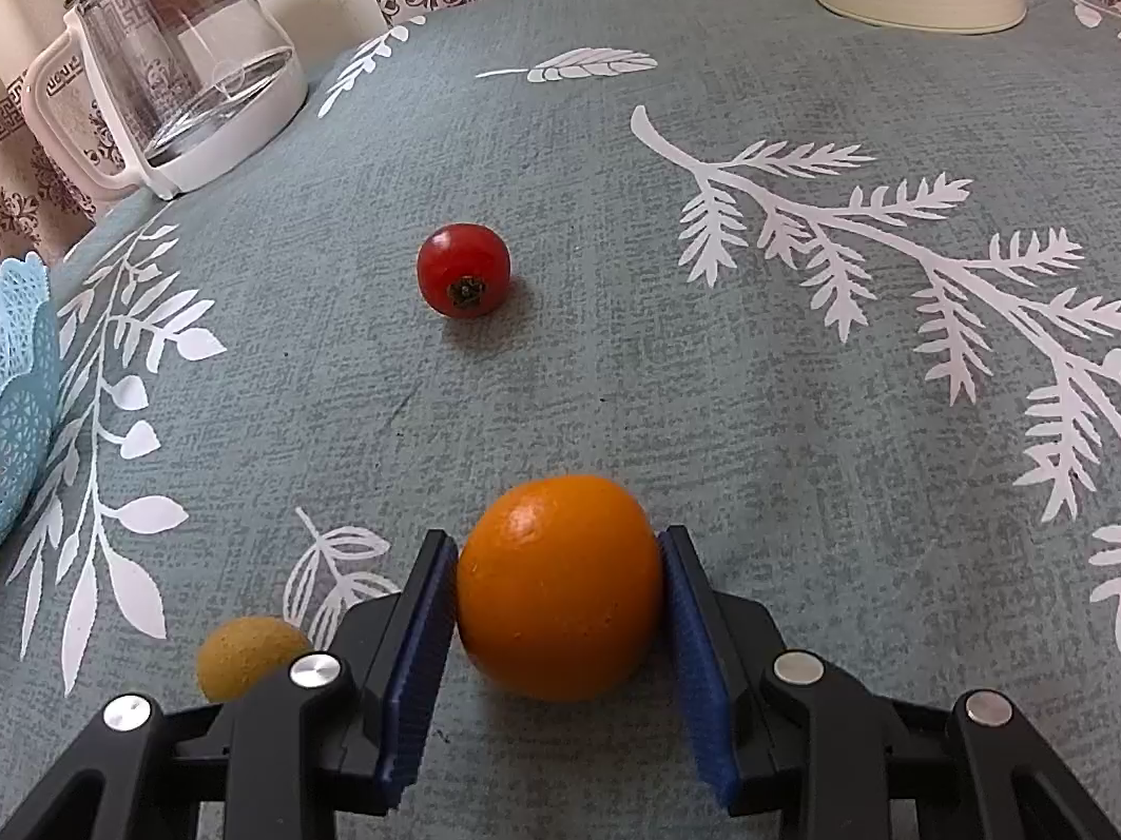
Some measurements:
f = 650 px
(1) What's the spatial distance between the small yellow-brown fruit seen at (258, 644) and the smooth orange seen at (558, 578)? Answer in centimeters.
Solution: 7.2 centimeters
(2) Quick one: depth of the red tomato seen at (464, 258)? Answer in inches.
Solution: 7.3 inches
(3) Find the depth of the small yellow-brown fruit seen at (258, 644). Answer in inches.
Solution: 4.8 inches
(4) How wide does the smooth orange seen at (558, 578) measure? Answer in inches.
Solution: 1.4 inches
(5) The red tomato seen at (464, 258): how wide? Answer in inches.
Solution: 1.1 inches
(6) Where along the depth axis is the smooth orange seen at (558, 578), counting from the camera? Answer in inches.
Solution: 3.9 inches
